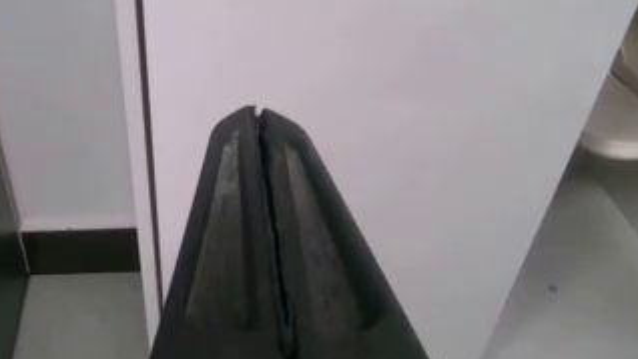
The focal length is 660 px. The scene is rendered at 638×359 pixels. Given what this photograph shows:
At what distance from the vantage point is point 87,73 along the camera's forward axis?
605mm

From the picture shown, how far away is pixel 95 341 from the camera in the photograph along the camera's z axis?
28.08 inches

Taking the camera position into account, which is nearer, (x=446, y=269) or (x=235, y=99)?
(x=235, y=99)

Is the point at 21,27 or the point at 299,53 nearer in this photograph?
the point at 299,53

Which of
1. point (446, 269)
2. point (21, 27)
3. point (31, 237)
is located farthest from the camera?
point (31, 237)

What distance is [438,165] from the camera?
1.306 feet

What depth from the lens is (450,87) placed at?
0.363m

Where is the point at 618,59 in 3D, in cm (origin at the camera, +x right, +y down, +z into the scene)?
(22.5, -9.3, 55.6)

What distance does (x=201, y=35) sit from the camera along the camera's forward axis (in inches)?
12.56

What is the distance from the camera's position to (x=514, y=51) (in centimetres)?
35.5

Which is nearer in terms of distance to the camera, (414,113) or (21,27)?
(414,113)

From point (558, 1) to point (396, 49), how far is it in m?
0.078

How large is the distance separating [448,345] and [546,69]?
0.233 metres

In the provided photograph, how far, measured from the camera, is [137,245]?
2.474 feet

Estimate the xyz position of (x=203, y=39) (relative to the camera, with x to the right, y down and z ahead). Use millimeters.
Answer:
(-57, -69, 321)

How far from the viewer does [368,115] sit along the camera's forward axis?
14.43 inches

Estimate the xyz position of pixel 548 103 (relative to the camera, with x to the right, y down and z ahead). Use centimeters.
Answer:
(11.9, -4.1, 38.0)

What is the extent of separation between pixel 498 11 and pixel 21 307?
0.606 metres

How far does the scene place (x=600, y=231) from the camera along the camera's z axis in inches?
27.95

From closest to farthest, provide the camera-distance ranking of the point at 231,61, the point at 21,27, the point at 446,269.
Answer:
1. the point at 231,61
2. the point at 446,269
3. the point at 21,27

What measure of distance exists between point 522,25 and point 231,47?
143mm

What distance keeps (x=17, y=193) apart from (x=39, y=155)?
0.194ft

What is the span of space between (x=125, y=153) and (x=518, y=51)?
43.5 centimetres
